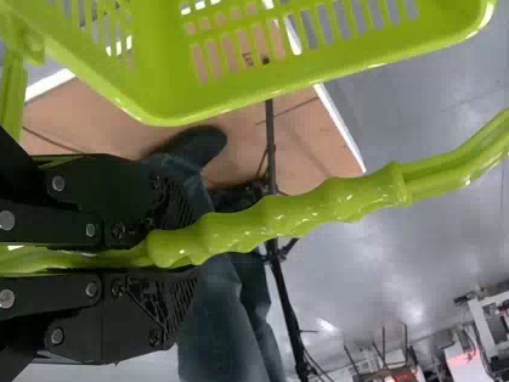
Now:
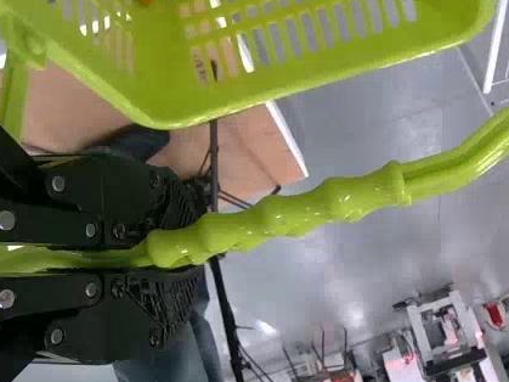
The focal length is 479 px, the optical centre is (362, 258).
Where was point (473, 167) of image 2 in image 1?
moved
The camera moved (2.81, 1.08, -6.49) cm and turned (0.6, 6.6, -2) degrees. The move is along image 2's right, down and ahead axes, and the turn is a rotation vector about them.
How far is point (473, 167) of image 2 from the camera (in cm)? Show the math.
In image 1: it moved, so can't triangulate
Depth by eye ≈ 19.0 cm
